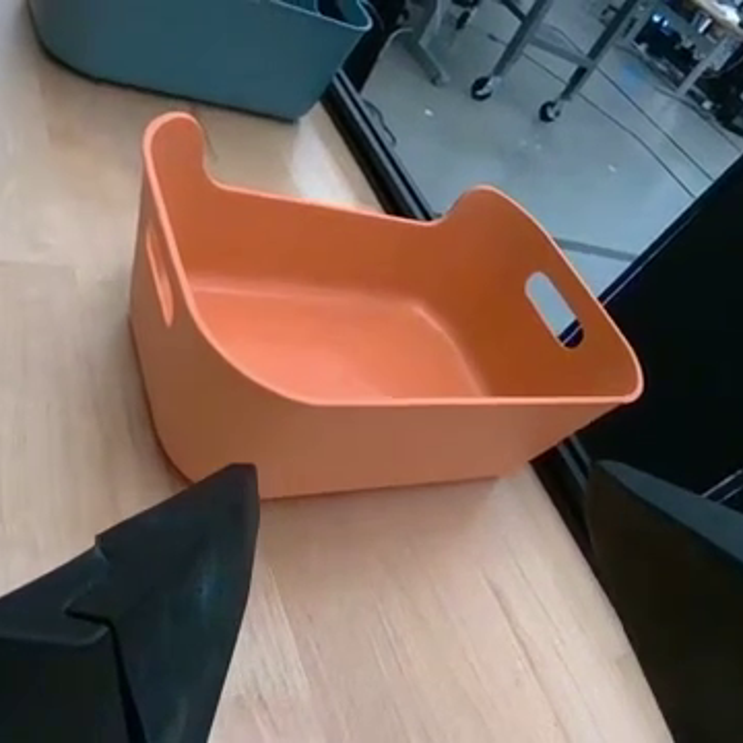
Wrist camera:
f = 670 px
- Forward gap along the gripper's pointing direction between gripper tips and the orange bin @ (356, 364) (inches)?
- 8.3 in
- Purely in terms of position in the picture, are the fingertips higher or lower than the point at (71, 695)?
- Higher
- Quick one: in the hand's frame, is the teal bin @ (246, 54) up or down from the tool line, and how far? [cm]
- 9.6 cm up
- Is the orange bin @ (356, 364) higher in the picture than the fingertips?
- Yep
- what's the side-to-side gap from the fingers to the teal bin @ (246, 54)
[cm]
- 8.2 cm left
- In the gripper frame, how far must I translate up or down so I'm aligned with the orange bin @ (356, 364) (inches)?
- 2.1 in down
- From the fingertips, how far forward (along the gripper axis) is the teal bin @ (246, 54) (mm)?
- 350 mm
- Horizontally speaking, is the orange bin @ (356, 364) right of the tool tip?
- Nope
